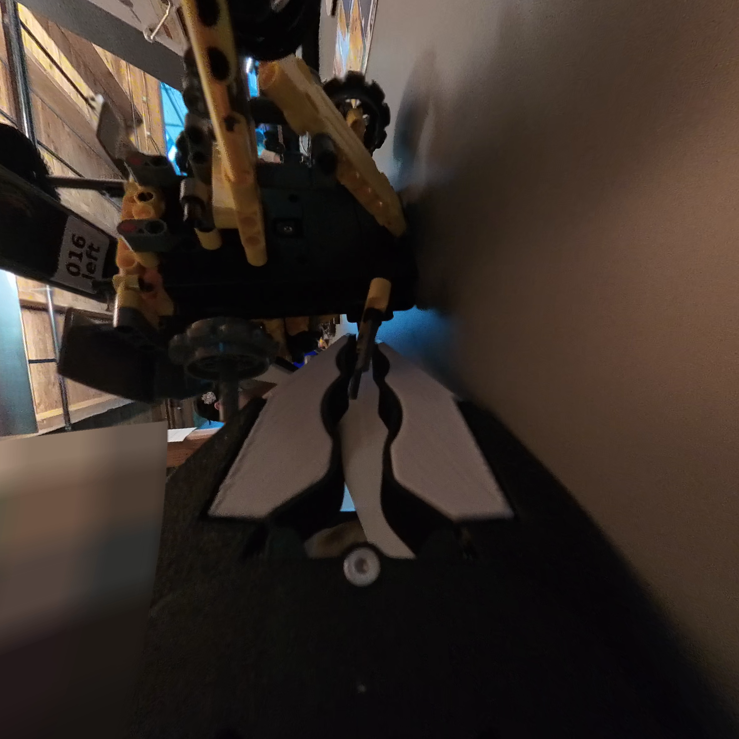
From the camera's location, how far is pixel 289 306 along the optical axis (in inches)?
5.22

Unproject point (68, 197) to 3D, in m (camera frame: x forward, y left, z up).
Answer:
(3.643, 3.534, 2.019)

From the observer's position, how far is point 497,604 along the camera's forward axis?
4.8 cm

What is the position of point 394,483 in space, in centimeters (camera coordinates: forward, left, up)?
(7.1, -0.6, -2.6)

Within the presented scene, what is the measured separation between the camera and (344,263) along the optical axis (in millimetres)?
130

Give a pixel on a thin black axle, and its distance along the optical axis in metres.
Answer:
[361, 356], 0.125 metres

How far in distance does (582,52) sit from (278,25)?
0.068 meters

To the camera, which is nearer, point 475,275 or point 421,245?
point 475,275

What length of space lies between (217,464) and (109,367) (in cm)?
7.7

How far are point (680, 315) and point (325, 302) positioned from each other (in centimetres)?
11.2

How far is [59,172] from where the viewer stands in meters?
3.764

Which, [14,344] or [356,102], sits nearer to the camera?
[356,102]

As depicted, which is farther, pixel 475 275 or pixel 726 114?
pixel 475 275

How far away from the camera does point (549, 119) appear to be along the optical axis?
2.67 inches

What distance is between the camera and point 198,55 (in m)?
0.065

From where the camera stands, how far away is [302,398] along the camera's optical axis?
0.095 metres

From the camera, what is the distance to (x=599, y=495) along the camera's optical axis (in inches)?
2.46
